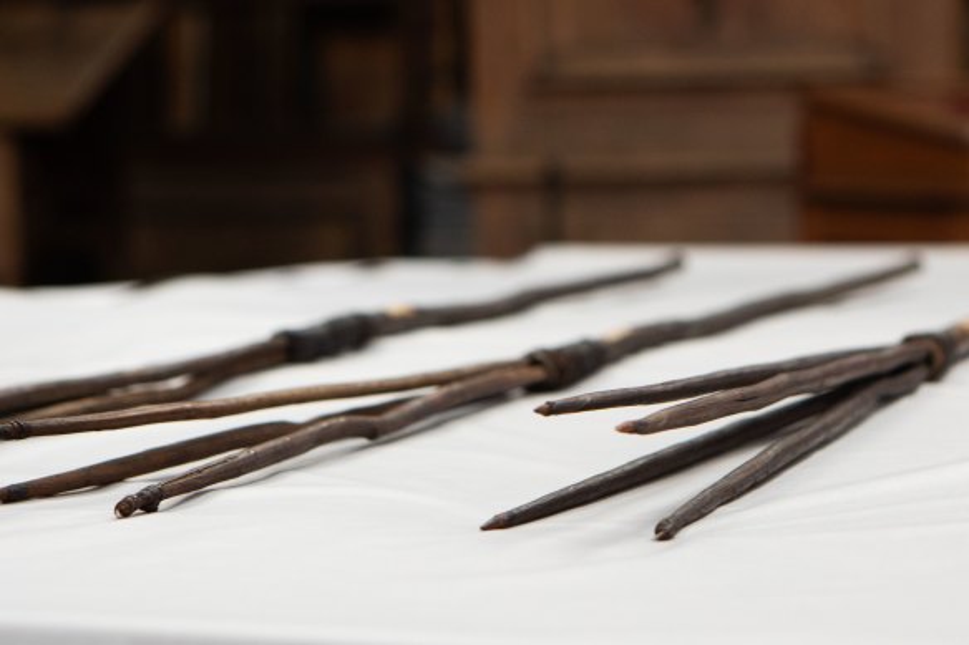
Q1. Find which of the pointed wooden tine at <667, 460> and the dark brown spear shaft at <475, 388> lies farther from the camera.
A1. the dark brown spear shaft

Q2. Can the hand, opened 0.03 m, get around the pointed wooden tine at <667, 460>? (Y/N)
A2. Y

